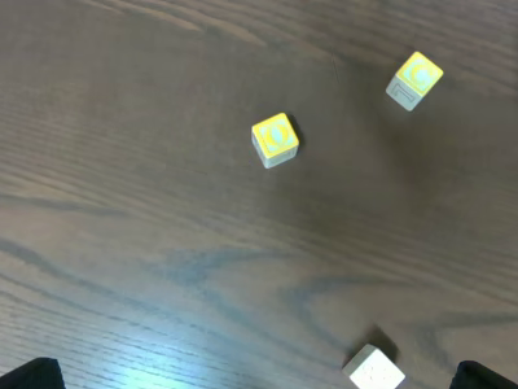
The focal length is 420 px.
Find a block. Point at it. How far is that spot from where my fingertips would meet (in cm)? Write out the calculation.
Where the fingertips would meet: pixel (248, 382), depth ≈ 9.5 cm
Block: pixel (371, 370), depth ≈ 31.1 cm
Ahead = object depth - fingertip depth = 31.1 - 9.5 = 21.6 cm
Right of the fingertips ≈ 8.9 cm
Down from the fingertips ≈ 6.7 cm
Total distance = √(ahead² + right² + down²) = √(21.6² + 8.9² + 6.7²) = 24.3 cm
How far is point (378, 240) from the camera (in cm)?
35.5
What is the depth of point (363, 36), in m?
0.382
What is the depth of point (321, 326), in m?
0.344
